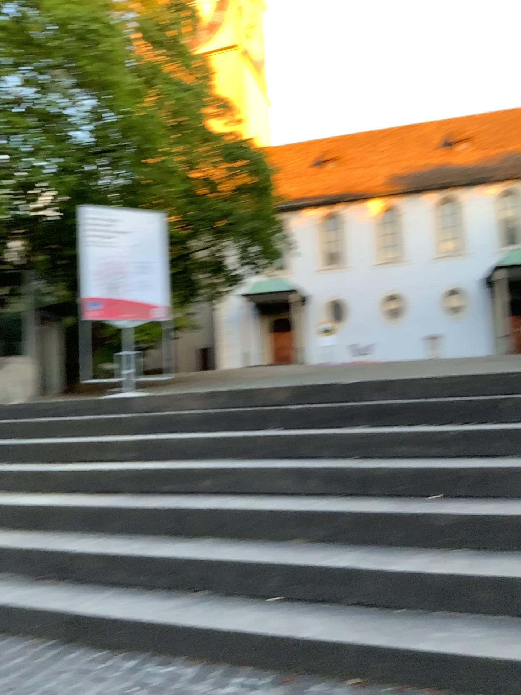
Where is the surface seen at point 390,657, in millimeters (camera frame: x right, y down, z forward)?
(439, 1058, 1942)

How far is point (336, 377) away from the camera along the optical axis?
14.0ft

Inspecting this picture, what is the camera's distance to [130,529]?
3.03 m

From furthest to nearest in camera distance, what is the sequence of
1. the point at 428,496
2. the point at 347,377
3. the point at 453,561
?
the point at 347,377, the point at 428,496, the point at 453,561

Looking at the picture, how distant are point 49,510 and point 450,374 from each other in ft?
8.80

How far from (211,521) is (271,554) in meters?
0.46

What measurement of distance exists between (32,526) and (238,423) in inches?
53.8

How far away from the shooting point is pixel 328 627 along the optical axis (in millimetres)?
2068

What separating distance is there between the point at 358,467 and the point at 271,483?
1.65 ft

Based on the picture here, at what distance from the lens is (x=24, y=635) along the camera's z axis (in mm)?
2471

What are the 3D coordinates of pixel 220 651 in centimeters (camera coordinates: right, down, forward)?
(-15, 116, 217)

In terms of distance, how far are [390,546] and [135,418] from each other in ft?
8.11

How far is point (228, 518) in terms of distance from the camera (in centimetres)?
293

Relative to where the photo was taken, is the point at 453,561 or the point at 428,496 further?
the point at 428,496

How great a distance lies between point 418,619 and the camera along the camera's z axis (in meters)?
2.08

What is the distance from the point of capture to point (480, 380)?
3.81 metres

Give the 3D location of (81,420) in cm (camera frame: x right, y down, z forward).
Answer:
(-140, 63, 457)

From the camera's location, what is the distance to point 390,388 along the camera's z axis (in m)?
3.85

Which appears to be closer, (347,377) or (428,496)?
(428,496)

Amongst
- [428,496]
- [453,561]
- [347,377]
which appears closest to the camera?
[453,561]

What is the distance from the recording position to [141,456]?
3.86m

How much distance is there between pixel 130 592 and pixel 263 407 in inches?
65.0
